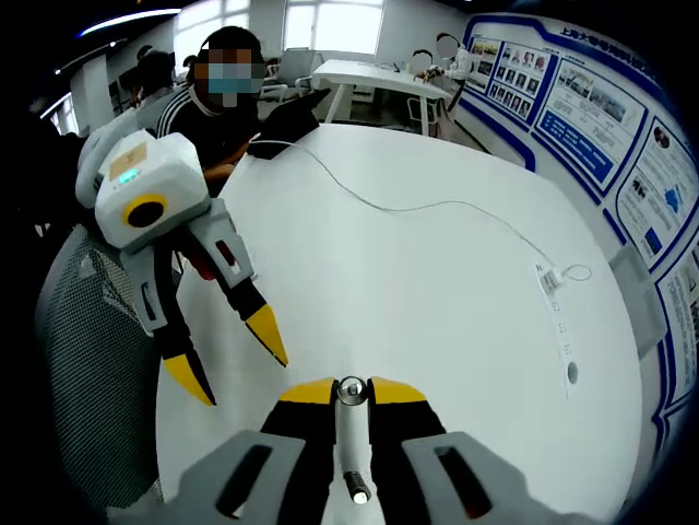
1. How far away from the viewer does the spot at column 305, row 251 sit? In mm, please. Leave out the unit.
296
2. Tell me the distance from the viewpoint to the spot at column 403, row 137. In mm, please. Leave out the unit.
567
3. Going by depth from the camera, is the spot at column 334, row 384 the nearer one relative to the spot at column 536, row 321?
yep
